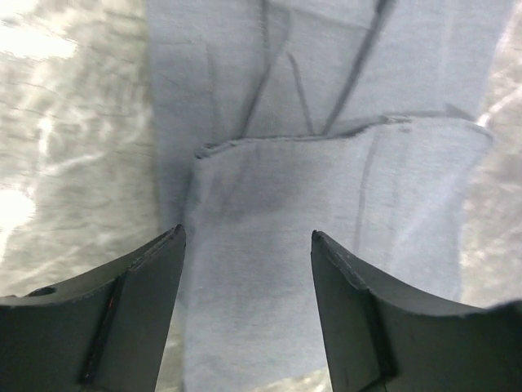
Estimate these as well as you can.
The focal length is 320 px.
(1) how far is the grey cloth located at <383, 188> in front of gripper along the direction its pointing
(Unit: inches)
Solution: 3.0
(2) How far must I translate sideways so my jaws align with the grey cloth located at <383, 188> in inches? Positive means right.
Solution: +3.8
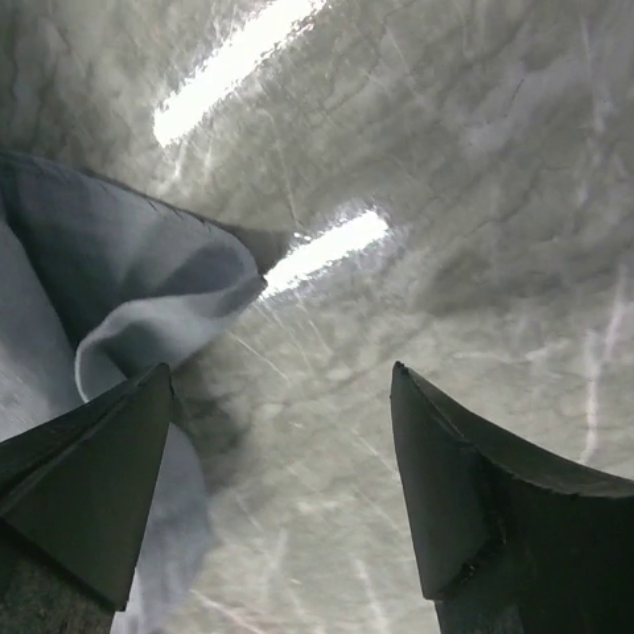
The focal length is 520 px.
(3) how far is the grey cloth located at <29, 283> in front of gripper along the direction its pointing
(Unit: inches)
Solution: 1.0
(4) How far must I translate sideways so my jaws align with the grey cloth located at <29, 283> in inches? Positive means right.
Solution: -3.0
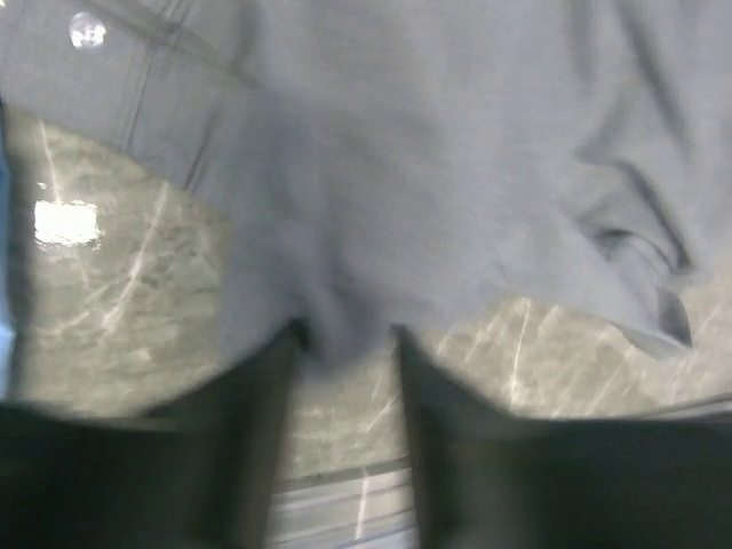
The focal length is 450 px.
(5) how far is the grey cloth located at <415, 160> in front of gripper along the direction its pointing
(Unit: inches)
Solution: 4.0
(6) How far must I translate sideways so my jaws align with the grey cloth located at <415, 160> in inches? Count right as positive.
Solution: +1.2
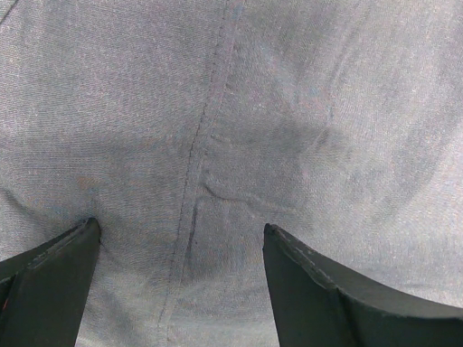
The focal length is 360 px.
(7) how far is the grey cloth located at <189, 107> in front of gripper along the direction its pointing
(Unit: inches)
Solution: 1.3
